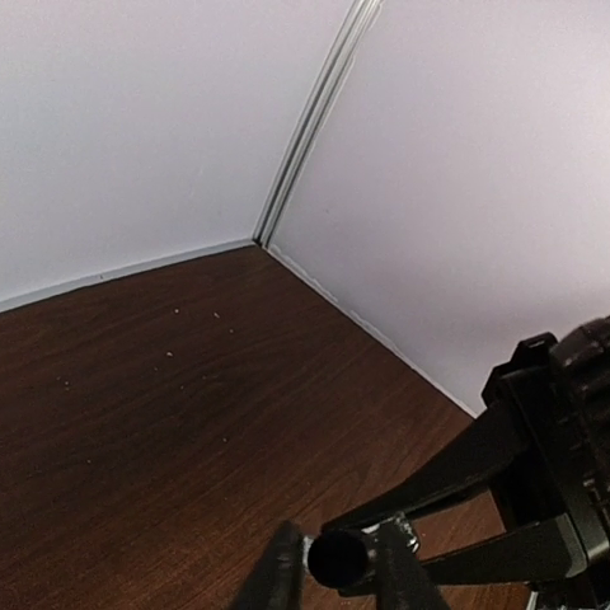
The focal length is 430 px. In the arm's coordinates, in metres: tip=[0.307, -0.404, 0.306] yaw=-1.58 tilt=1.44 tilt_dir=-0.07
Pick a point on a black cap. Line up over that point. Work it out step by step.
Black cap: at (337, 558)
Spot straight below the gripper: (339, 539)
Offset right in the picture ≈ 0.000 m
Offset up in the picture ≈ -0.005 m
Picture right, in the arm's axes = (cos(yaw), sin(yaw)) = (cos(-1.58), sin(-1.58)) = (-0.009, -1.000)
Picture up, in the arm's axes = (-sin(yaw), cos(yaw)) = (1.000, -0.009)
Move = offset right × picture right + offset up × picture up = 0.000 × (-0.009, -1.000) + (-0.005) × (1.000, -0.009) = (-0.005, 0.000) m
Target = tip + move = (0.307, -0.404) + (-0.005, 0.000) = (0.302, -0.404) m
Length of the move = √((-0.005)² + 0.000²) = 0.005 m
Lined up before the move (within 0.02 m)? 0.005 < 0.02, so yes
